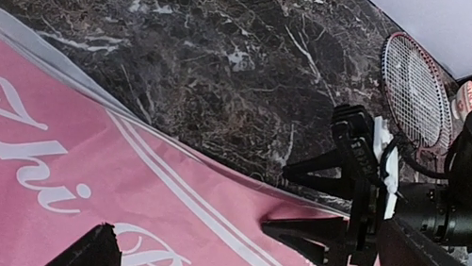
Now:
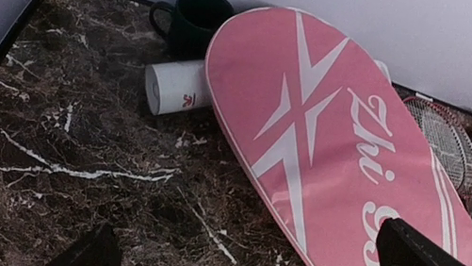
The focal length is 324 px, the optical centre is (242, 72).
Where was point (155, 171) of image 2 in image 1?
[95, 37]
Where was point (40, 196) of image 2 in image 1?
out of view
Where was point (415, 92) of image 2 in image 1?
[403, 30]
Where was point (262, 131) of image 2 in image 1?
moved
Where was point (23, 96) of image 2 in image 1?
out of view
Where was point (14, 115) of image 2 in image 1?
out of view
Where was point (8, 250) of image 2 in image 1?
out of view
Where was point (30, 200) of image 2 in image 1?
out of view
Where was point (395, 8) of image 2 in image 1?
out of view
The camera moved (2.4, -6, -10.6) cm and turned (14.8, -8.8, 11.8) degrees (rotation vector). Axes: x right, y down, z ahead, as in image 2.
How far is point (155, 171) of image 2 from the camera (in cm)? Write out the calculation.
Match in image 1: (95, 37)
Lens distortion: too large to triangulate
Depth ≈ 37.5 cm
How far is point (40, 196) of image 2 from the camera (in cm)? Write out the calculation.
Match in image 1: out of view, so can't triangulate
Depth ≈ 29.8 cm
